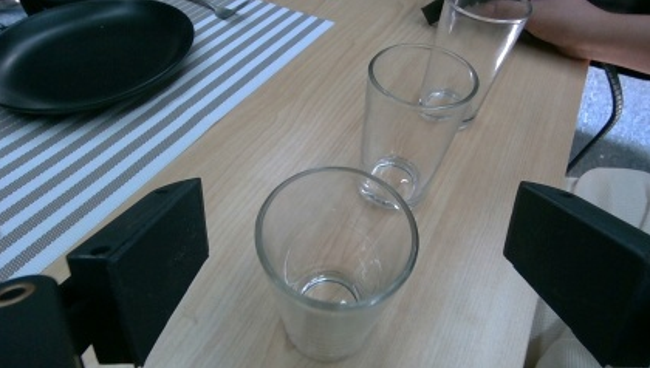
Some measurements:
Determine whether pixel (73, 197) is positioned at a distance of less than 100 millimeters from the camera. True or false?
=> False
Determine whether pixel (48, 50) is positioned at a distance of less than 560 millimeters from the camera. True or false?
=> True
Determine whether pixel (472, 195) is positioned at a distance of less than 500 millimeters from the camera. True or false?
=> True
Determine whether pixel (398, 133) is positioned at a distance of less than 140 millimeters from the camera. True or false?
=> False
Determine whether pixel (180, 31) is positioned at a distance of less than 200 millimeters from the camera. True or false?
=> False
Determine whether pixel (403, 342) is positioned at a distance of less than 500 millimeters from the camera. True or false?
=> True
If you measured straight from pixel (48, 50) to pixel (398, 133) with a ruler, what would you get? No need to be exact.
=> 407 millimeters
